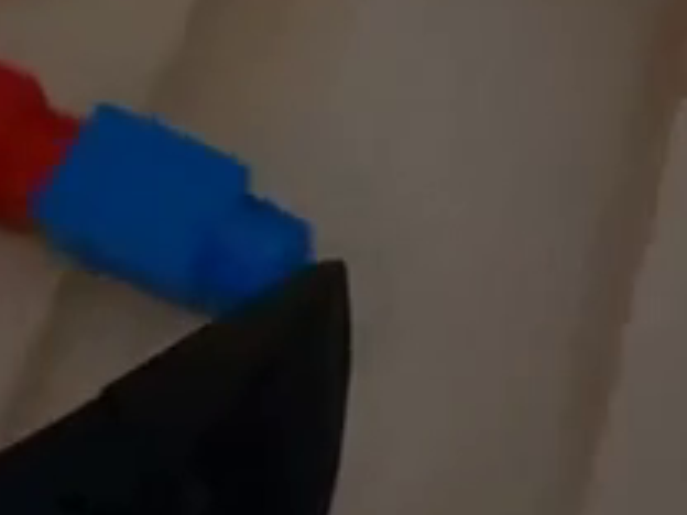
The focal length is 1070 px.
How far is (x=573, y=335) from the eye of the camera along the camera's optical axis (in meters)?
0.279

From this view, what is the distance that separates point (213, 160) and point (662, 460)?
0.135 m

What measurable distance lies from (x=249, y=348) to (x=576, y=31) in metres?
0.241

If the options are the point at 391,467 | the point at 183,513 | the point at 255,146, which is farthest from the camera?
the point at 255,146

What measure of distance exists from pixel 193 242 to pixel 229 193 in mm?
14

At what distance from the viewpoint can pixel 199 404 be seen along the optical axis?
77 millimetres

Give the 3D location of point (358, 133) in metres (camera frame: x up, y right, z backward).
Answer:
(0.034, 0.005, -0.292)

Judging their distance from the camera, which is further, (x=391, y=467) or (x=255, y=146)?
(x=255, y=146)

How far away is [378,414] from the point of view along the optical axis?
0.893ft

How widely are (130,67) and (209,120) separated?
0.026m

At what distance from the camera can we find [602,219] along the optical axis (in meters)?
0.288

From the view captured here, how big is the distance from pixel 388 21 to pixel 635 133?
0.255 ft

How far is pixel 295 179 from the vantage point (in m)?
0.288

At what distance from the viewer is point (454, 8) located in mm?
304

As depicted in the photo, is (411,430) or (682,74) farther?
(682,74)

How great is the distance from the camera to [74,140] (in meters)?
0.255

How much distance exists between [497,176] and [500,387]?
0.057 metres

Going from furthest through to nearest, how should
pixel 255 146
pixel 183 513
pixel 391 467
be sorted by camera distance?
pixel 255 146, pixel 391 467, pixel 183 513

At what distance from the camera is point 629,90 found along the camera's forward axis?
0.299 metres

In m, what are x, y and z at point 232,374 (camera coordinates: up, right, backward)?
(-0.008, -0.008, -0.082)

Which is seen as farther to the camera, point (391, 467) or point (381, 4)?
point (381, 4)

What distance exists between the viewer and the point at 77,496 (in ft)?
0.218

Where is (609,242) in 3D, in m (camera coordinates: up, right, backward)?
(0.004, 0.073, -0.286)
